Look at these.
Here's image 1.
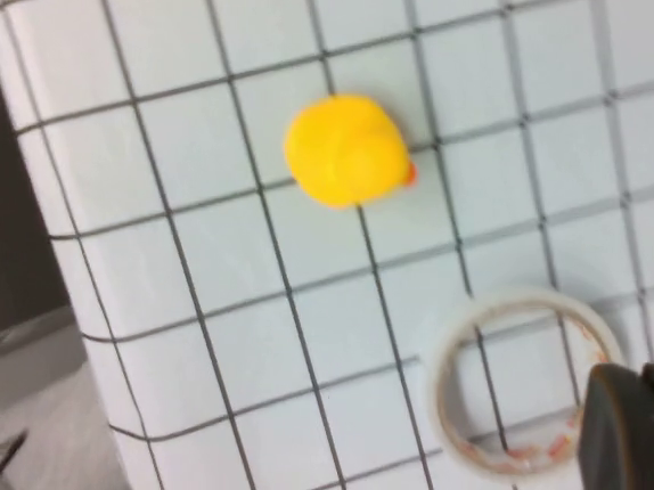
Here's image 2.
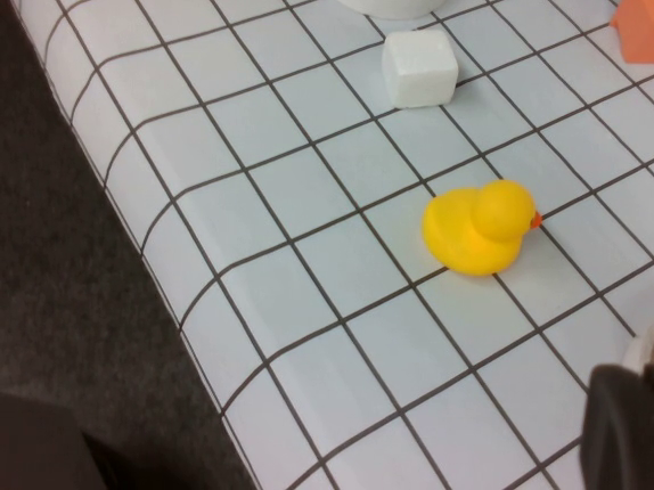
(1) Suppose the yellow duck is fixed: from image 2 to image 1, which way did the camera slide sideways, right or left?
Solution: right
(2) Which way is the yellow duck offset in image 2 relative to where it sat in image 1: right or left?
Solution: right
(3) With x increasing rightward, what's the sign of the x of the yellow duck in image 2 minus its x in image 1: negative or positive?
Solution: positive
